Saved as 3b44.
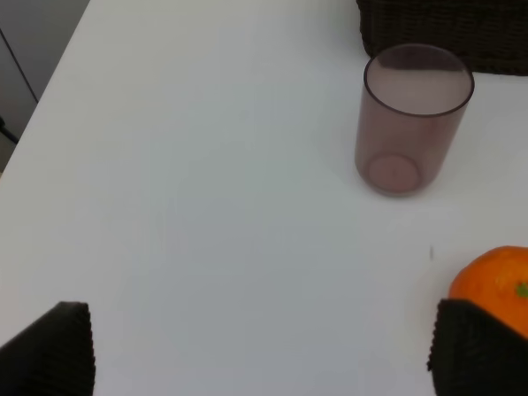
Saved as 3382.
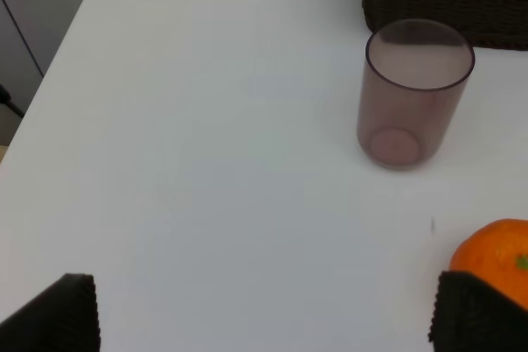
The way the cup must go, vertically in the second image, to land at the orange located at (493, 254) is down.
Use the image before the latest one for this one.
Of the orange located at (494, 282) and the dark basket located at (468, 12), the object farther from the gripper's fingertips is the dark basket.
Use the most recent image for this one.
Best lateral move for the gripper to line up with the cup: right.
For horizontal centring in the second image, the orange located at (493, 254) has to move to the left.
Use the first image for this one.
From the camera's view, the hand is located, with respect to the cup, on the left.
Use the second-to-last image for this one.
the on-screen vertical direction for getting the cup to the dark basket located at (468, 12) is up
